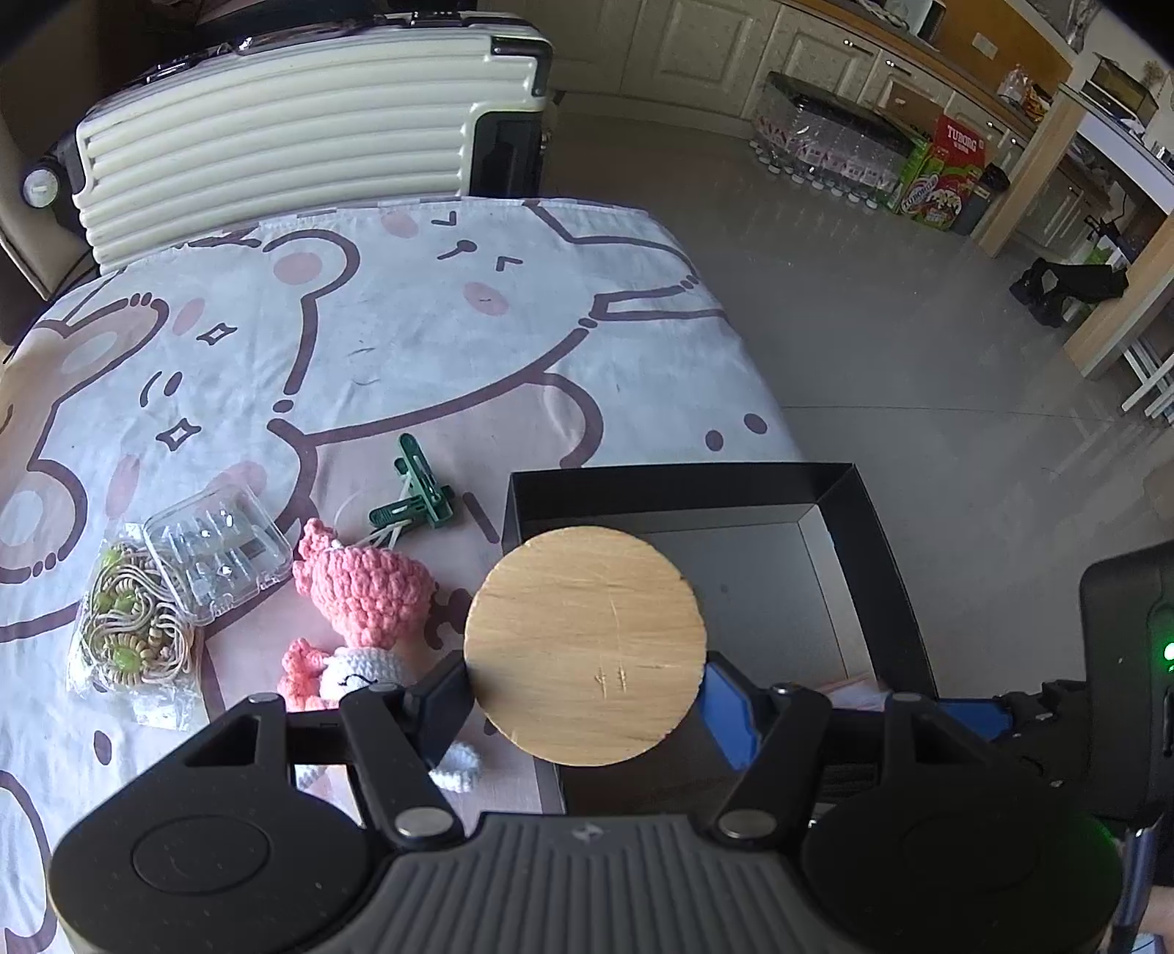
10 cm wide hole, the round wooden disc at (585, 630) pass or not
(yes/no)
yes
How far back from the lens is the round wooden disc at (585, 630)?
4.9 in
